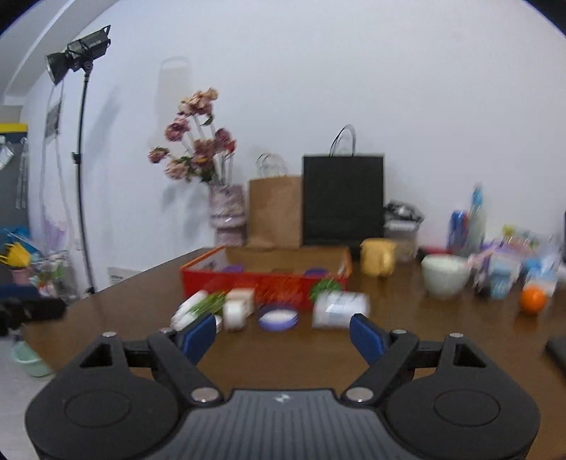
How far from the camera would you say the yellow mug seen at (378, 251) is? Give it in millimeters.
about 619 millimeters
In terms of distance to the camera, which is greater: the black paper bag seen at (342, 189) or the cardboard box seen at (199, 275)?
the black paper bag
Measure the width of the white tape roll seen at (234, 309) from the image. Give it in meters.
about 0.036 meters
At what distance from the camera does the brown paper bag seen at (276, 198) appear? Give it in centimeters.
about 85.5 centimeters
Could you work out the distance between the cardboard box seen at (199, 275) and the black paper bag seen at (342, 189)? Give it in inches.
about 18.8 inches
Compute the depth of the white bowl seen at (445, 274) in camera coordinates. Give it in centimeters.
about 45.4 centimeters
